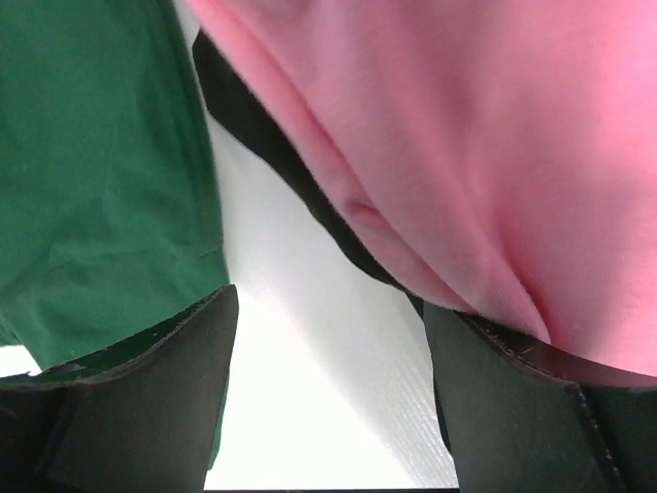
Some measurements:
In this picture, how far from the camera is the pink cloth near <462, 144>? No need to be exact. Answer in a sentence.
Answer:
It's 5 in away.
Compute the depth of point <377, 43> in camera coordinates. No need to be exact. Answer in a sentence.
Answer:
Its depth is about 4 in.
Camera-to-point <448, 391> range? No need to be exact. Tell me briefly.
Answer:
Roughly 5 in.
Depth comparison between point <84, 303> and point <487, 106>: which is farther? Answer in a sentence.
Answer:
Point <84, 303> is more distant.
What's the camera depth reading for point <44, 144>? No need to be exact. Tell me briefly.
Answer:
8 in.
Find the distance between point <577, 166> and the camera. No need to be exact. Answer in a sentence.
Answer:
It's roughly 4 in from the lens.
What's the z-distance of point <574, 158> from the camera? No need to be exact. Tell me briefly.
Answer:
Somewhere near 4 in.
